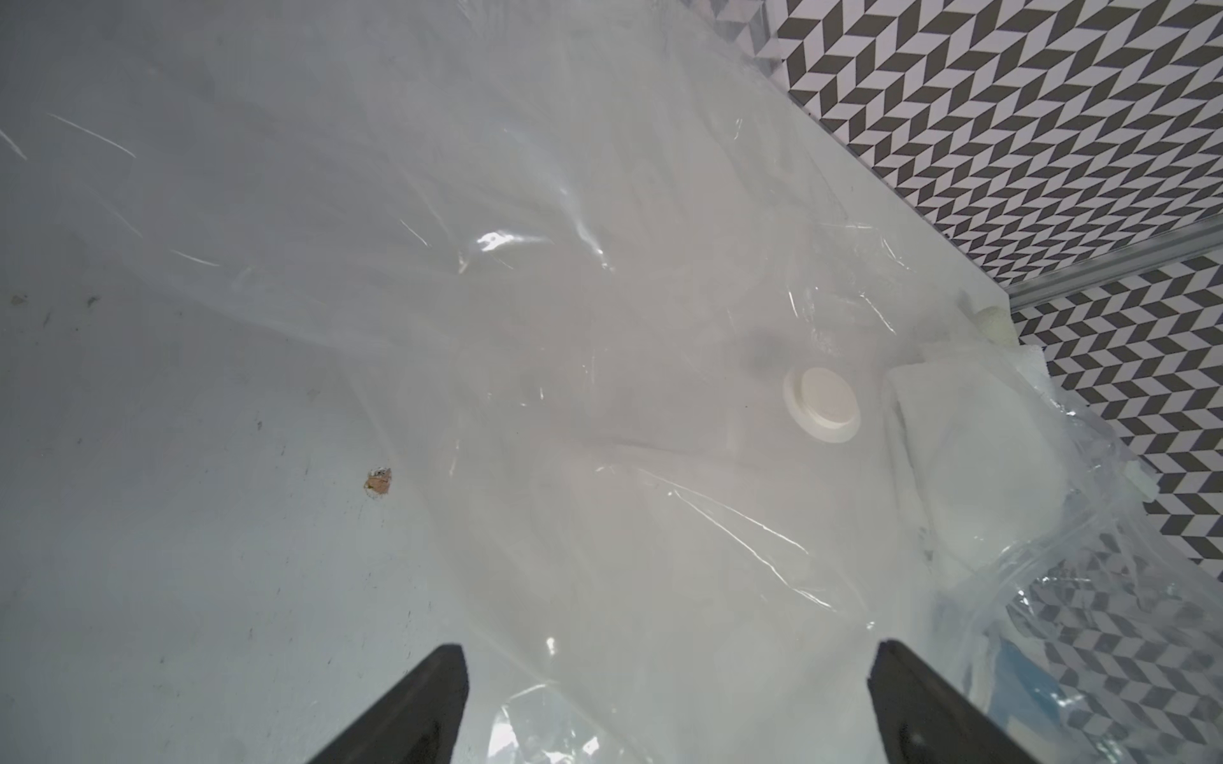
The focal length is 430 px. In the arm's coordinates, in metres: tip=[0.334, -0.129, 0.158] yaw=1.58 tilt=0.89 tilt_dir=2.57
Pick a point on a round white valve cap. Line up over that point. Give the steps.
Round white valve cap: pixel (822, 402)
Where the gripper would land: (470, 569)
Gap right in the picture ≈ 0.286 m
Gap up in the picture ≈ 0.112 m
Picture right, in the arm's axes = (cos(yaw), sin(yaw)) = (cos(1.58), sin(1.58)) = (-0.009, 1.000)
Picture up, in the arm's axes = (-sin(yaw), cos(yaw)) = (-1.000, -0.009)
Move = gap right × picture right + gap up × picture up = 0.286 × (-0.009, 1.000) + 0.112 × (-1.000, -0.009) = (-0.115, 0.285) m
Target = tip + move = (0.334, -0.129) + (-0.115, 0.285) = (0.219, 0.156) m
Length of the move = √((-0.115)² + 0.285²) = 0.307 m
Lined up before moving (within 0.02 m)? 0.307 ≥ 0.02, so no
